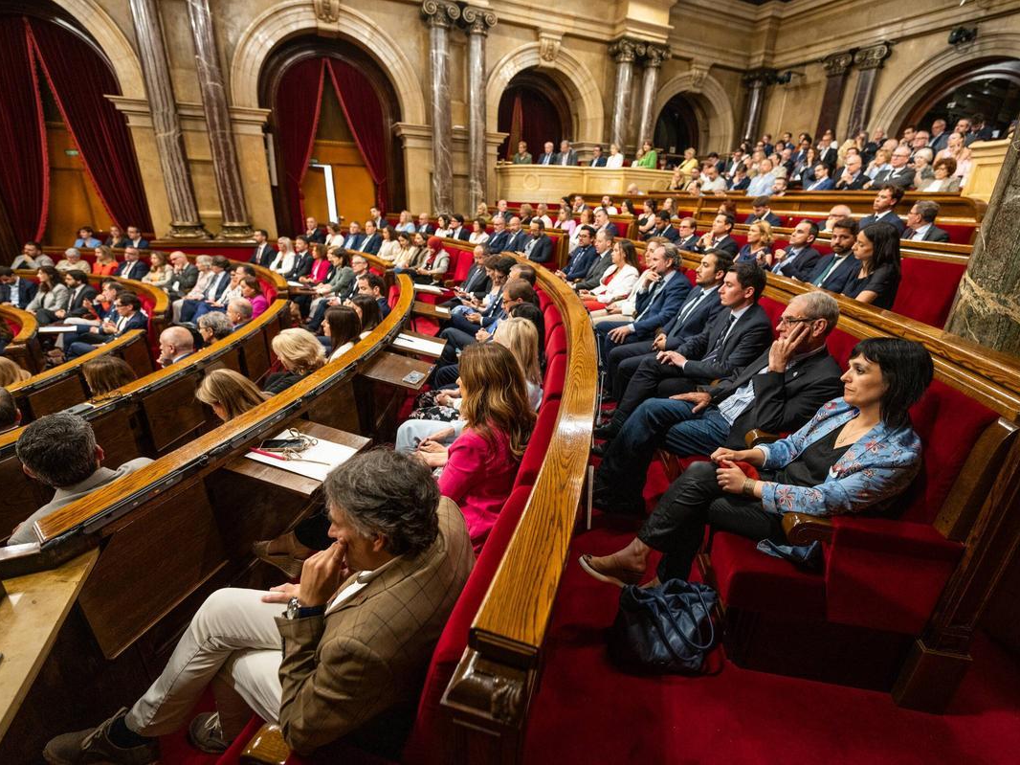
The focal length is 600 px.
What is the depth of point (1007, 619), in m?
1.993
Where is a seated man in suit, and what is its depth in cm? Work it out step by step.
Location: (729, 404)
Edges: (594, 492), (837, 315)
Size in the image = sqrt((837 - 594)^2 + (492 - 315)^2) = 301 px
Actual size: about 118.5 cm
Distance from the camera = focal length * actual size / size in the image = 600 * 118.5 / 301 = 236.2 cm
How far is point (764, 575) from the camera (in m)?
1.672
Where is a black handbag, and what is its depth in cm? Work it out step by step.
Location: (664, 627)
Edges: (607, 643), (712, 615)
Size in the image = sqrt((712 - 607)^2 + (643 - 615)^2) = 109 px
Actual size: about 32.3 cm
Distance from the camera = focal length * actual size / size in the image = 600 * 32.3 / 109 = 177.8 cm
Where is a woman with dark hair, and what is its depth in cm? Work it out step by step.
Location: (792, 469)
Edges: (600, 579), (930, 379)
Size in the image = sqrt((930 - 600)^2 + (579 - 379)^2) = 386 px
Actual size: about 114.9 cm
Distance from the camera = focal length * actual size / size in the image = 600 * 114.9 / 386 = 178.6 cm
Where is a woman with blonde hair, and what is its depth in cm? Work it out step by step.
Location: (485, 437)
Edges: (476, 551), (497, 343)
Size in the image = sqrt((497 - 476)^2 + (551 - 343)^2) = 209 px
Actual size: about 67.5 cm
Distance from the camera = focal length * actual size / size in the image = 600 * 67.5 / 209 = 193.8 cm
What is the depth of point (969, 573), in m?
1.580
